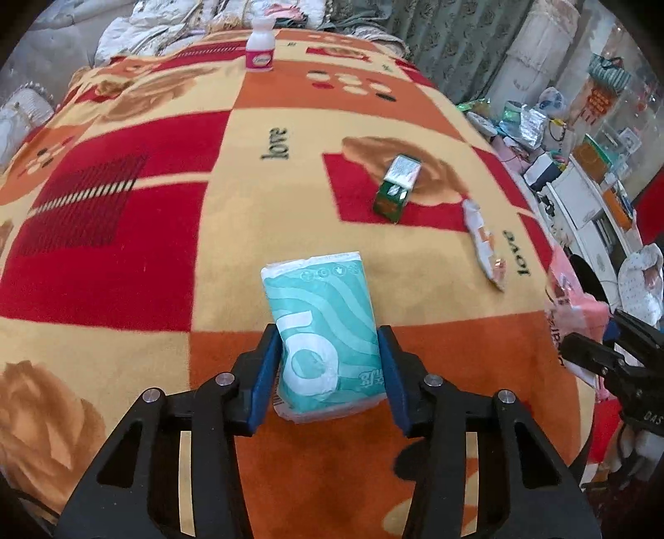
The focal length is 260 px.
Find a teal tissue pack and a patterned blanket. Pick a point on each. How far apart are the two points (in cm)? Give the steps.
Teal tissue pack: at (324, 332), depth ≈ 10.8 cm
Patterned blanket: at (125, 257), depth ≈ 14.0 cm
Difference across the image ≈ 14.8 cm
Depth difference = 14.0 - 10.8 = 3.2 cm
Distance = √(difference across the image² + depth difference²) = √(14.8² + 3.2²) = 15.1 cm
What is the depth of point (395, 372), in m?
0.086
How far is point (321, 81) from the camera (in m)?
0.327
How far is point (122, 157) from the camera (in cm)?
18.6
